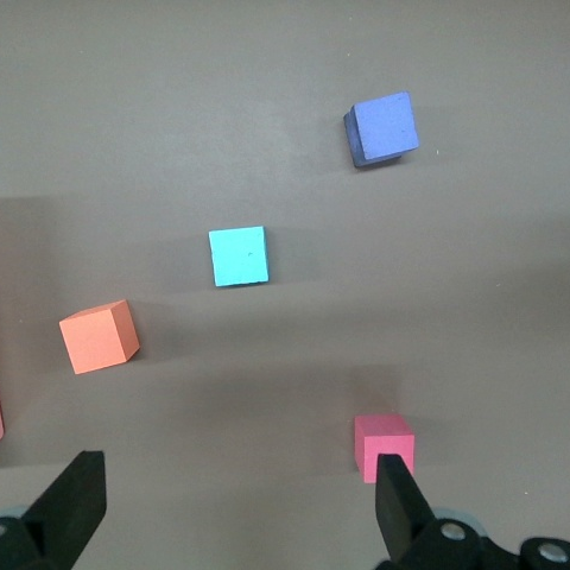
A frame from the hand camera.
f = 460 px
[request] Using the orange block at pixel [100, 337] as the anchor, say whether the free block at pixel [380, 434] is right or left of it in the image.
[reply] right
[request] Relative to the orange block at pixel [100, 337], is the free block at pixel [380, 434] up or down in the image?
[reply] down
[request] Can you tell me if the orange block at pixel [100, 337] is too wide for a gripper that opens to 5 cm?
[reply] yes
